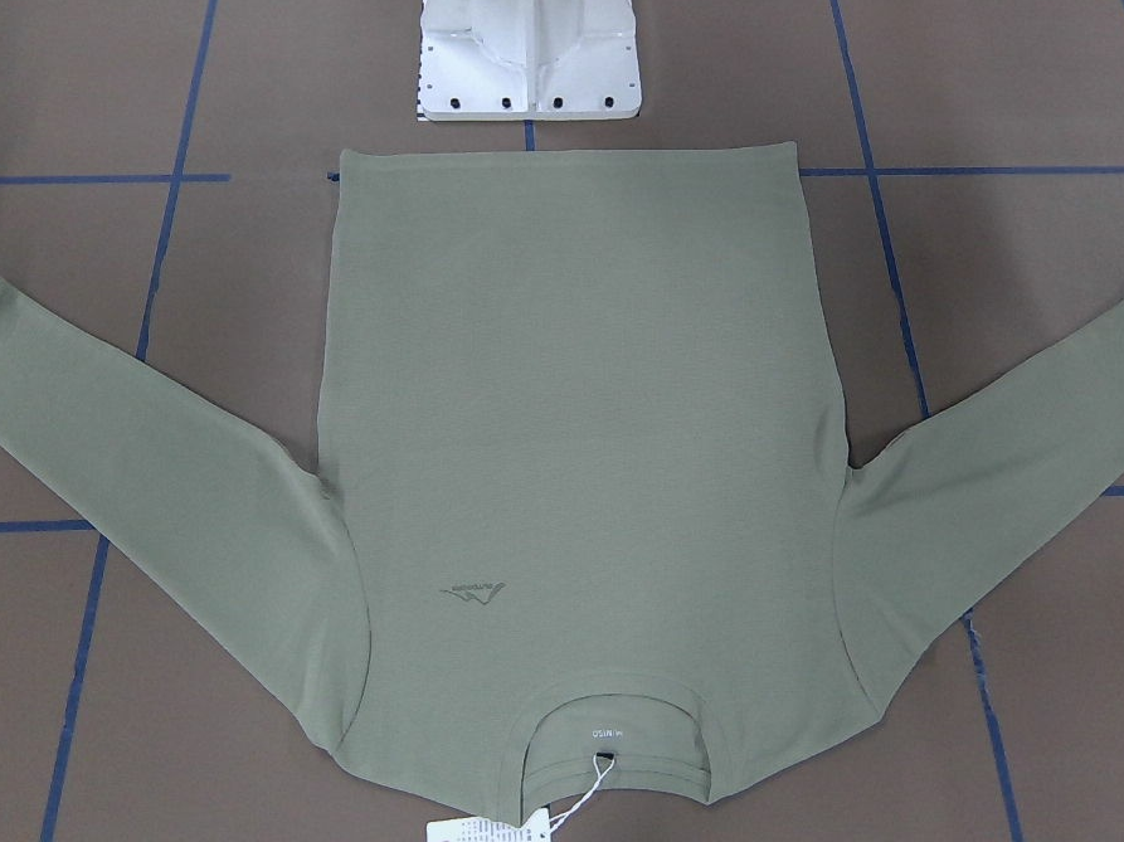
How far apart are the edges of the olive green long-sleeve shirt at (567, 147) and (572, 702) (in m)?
0.607
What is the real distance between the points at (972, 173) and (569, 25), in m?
0.506
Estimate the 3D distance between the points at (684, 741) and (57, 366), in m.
0.708
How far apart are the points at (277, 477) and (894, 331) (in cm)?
64.9
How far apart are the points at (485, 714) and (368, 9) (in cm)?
85.5
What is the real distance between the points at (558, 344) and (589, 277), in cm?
8.8
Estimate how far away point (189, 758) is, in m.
0.731
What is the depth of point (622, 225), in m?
0.970
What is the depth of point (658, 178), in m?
1.004
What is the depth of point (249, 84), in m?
1.032
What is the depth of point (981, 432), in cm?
88.4
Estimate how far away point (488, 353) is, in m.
0.897
